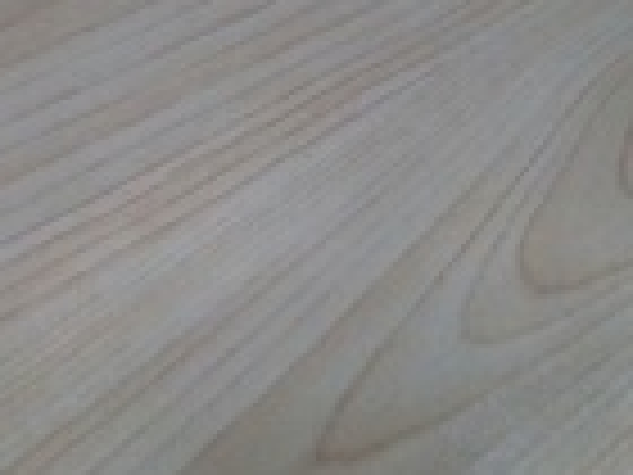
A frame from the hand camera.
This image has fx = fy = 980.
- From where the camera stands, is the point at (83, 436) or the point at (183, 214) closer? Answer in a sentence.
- In this photo, of the point at (83, 436) and the point at (183, 214), the one closer to the camera is the point at (83, 436).
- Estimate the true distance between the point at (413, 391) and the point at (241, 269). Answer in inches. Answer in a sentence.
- distance from the point at (413, 391) to the point at (241, 269) is roughly 1.8 inches
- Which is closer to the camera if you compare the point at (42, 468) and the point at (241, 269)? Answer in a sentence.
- The point at (42, 468) and the point at (241, 269) differ in depth, and the closer of them is the point at (42, 468).
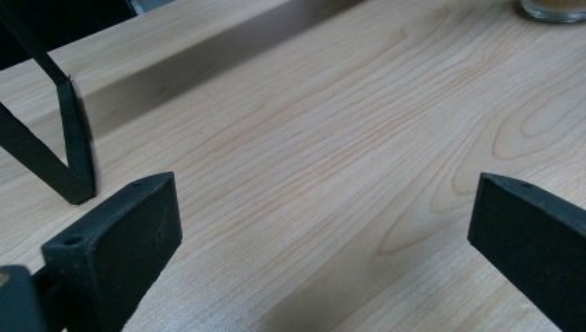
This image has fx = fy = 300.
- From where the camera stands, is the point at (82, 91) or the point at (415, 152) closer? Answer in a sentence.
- In this photo, of the point at (82, 91) and the point at (415, 152), the one closer to the camera is the point at (415, 152).
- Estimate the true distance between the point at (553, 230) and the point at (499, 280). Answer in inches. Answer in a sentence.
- distance from the point at (553, 230) to the point at (499, 280) is roughly 4.4 inches
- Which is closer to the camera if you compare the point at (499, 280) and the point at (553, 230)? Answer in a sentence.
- The point at (499, 280) and the point at (553, 230) differ in depth, and the closer of them is the point at (553, 230).
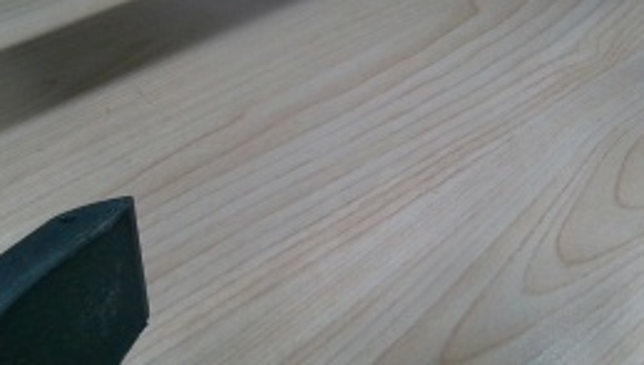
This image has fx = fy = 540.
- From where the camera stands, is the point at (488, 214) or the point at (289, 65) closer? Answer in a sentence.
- In this photo, of the point at (488, 214) and the point at (289, 65), the one closer to the camera is the point at (488, 214).
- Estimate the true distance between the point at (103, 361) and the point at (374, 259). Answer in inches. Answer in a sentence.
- distance from the point at (103, 361) to the point at (374, 259) is roughly 6.0 inches
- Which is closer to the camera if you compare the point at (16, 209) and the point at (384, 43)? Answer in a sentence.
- The point at (16, 209) and the point at (384, 43) differ in depth, and the closer of them is the point at (16, 209).
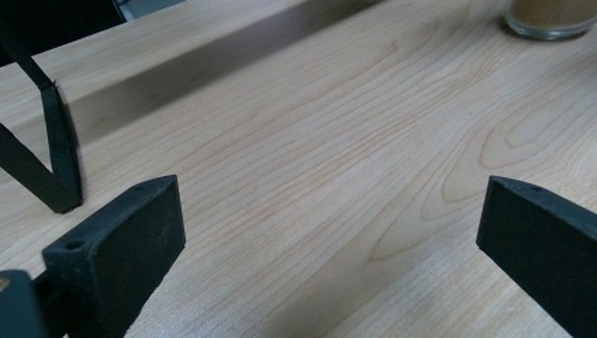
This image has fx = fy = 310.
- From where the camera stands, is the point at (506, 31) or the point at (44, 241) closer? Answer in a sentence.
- In this photo, of the point at (506, 31) and the point at (44, 241), the one closer to the camera is the point at (44, 241).
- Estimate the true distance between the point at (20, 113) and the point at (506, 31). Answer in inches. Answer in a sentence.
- distance from the point at (20, 113) to the point at (506, 31) is roughly 22.5 inches
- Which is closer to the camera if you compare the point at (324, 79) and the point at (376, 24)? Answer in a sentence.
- The point at (324, 79) and the point at (376, 24) differ in depth, and the closer of them is the point at (324, 79).
